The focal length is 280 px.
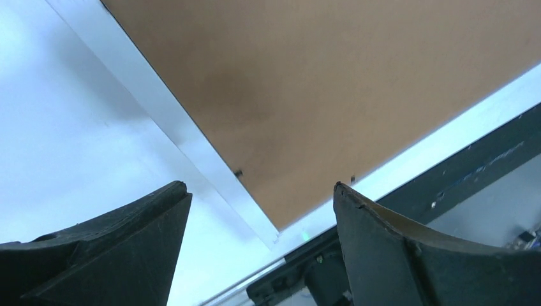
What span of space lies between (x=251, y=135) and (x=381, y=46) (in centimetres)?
12.1

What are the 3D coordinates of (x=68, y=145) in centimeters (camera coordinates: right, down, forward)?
(-12.5, -0.7, 17.1)

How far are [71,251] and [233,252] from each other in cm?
24.4

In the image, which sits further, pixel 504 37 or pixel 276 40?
pixel 504 37

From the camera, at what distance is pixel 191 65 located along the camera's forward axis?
0.165 m

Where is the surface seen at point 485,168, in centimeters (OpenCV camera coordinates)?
(32.9, 1.8, 41.4)

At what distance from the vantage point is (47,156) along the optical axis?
0.170m

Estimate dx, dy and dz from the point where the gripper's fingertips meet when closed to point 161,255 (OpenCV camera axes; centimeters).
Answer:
(-3.9, 2.4, -3.8)

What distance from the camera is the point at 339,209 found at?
136 mm

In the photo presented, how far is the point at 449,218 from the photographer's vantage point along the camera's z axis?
468 mm

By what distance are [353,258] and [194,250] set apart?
0.197m

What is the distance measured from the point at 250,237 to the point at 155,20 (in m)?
0.218

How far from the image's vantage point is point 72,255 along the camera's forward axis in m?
0.063

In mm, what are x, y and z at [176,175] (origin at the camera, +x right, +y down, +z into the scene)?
(-72, 15, 213)

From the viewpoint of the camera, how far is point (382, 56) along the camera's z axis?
0.216m

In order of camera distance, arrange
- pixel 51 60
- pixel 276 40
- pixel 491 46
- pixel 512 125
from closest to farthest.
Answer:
pixel 51 60, pixel 276 40, pixel 491 46, pixel 512 125

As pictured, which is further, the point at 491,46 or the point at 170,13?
the point at 491,46

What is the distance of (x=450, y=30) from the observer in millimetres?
227

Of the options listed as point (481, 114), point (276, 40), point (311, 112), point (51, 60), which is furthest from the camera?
point (481, 114)

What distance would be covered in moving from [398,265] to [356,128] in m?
0.188

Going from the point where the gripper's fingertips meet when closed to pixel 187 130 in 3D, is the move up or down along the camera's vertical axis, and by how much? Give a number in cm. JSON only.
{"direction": "up", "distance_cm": 3.5}

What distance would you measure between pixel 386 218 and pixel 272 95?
130mm

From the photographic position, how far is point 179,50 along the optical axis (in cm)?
15.8

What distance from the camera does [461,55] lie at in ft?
0.809

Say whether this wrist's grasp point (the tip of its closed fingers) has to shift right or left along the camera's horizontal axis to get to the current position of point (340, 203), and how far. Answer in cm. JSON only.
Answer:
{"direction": "right", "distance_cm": 4.0}

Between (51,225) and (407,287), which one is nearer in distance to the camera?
(407,287)

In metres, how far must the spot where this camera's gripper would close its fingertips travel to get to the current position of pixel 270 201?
0.107
